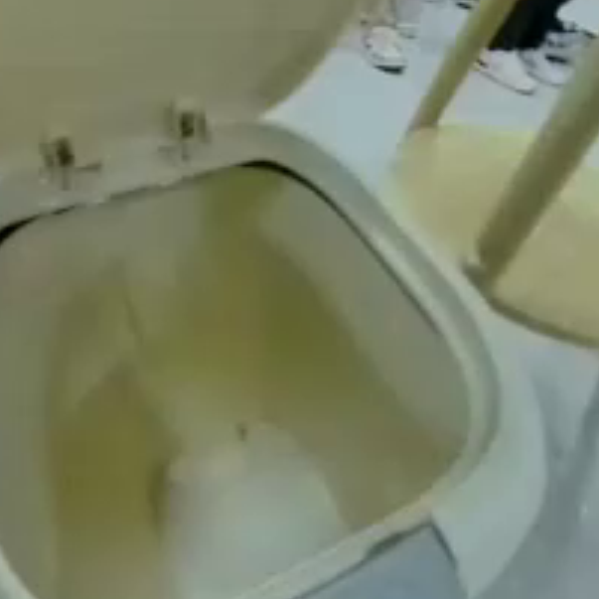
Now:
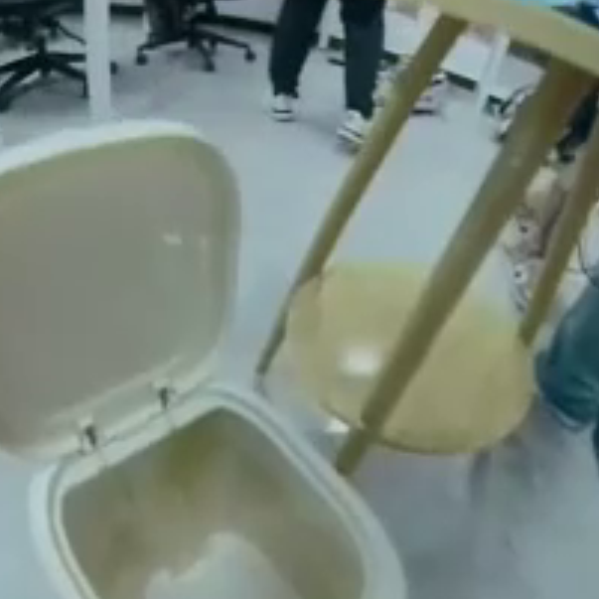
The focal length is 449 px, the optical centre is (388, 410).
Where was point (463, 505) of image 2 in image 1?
[569, 455]
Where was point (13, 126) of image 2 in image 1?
hidden
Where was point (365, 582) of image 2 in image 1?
[463, 449]
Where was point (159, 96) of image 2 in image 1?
hidden
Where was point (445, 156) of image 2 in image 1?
hidden
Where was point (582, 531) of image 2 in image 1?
out of view
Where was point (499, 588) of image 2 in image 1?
out of view
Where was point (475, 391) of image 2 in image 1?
out of view
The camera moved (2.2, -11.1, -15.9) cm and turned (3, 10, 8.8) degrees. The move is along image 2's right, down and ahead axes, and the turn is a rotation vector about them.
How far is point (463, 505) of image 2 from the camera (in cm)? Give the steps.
Match in image 1: (569, 455)
Lens distortion: too large to triangulate
Estimated depth ≈ 82.4 cm
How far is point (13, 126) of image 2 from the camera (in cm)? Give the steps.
Match in image 1: hidden, so can't triangulate
Estimated depth ≈ 126.5 cm
